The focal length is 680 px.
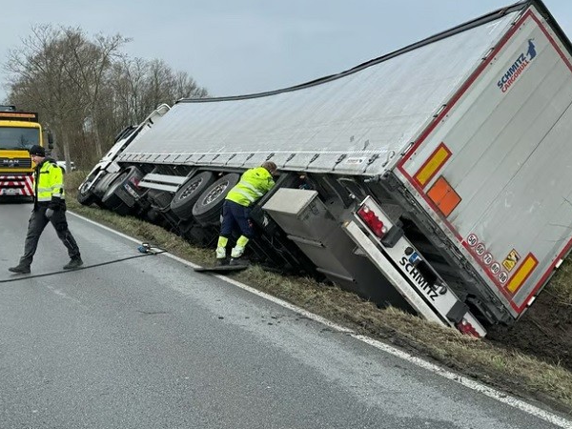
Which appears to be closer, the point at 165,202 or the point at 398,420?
the point at 398,420

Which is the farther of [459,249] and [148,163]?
[148,163]

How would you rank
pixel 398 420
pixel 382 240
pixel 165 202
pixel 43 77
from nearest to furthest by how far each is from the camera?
1. pixel 398 420
2. pixel 382 240
3. pixel 165 202
4. pixel 43 77

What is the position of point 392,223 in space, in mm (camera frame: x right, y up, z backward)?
(997, -87, -6537)

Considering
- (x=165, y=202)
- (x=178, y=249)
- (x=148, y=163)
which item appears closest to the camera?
(x=178, y=249)

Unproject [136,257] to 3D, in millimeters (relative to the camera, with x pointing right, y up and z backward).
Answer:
(-2330, -678, -10411)

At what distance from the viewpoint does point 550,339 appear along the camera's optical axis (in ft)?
23.8

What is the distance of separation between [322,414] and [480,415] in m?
0.97

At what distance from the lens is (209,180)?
11623mm

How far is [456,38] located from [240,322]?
3.98 metres

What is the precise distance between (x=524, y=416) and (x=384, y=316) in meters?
2.38

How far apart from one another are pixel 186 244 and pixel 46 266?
2.76 meters

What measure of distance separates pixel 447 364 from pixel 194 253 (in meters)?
6.11

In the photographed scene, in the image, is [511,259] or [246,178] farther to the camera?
[246,178]

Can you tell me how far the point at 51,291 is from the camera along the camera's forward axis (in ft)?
25.6

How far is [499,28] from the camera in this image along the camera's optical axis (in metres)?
6.83

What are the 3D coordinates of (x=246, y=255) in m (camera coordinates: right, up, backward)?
(-0.59, -0.61, -9.97)

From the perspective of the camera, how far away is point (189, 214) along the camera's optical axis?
11211 mm

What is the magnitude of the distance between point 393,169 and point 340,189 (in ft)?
5.28

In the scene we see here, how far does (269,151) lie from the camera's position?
33.6 feet

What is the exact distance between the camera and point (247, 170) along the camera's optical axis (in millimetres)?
10219

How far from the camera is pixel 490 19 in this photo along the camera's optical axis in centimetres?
729

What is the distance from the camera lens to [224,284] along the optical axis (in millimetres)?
8414
